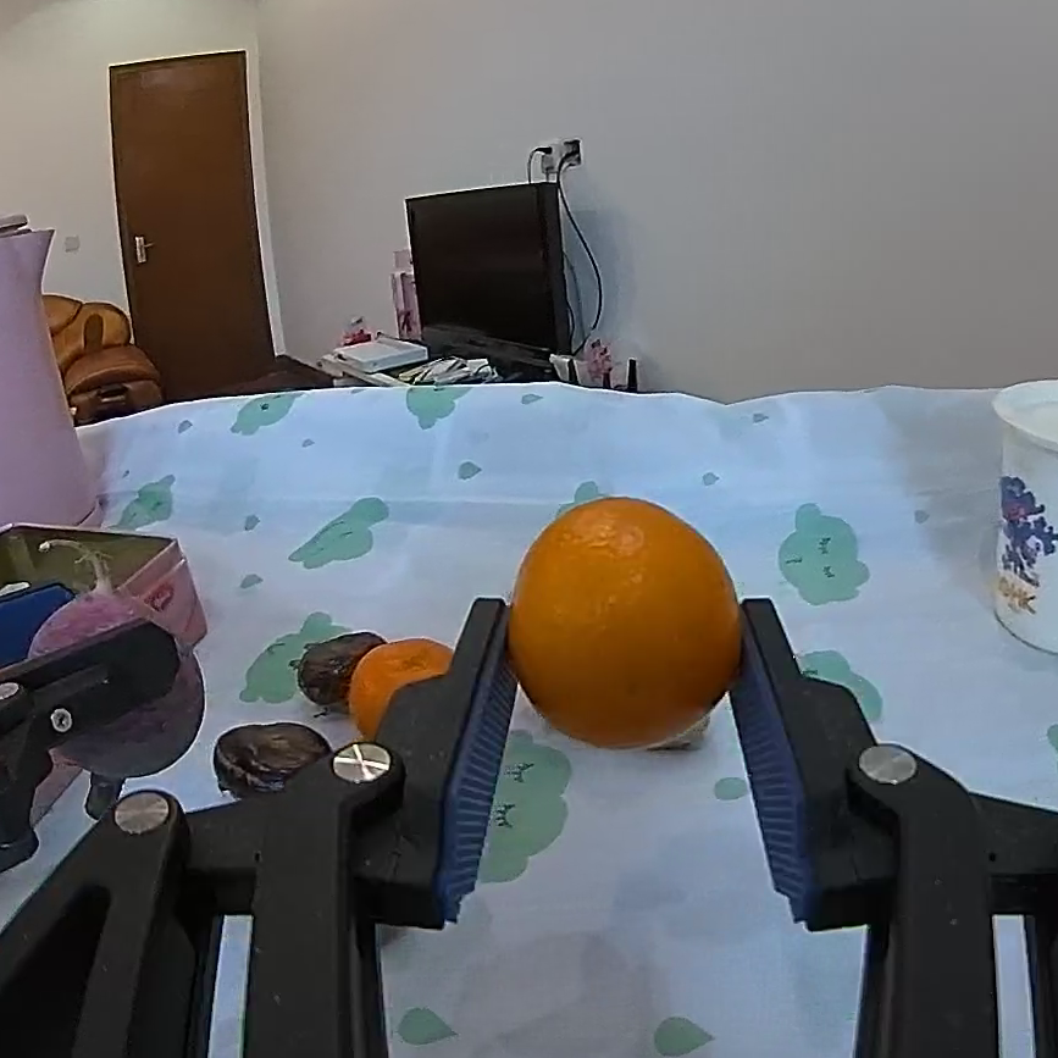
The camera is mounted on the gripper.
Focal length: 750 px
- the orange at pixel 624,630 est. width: 34 millimeters.
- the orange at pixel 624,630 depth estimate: 99 millimeters.
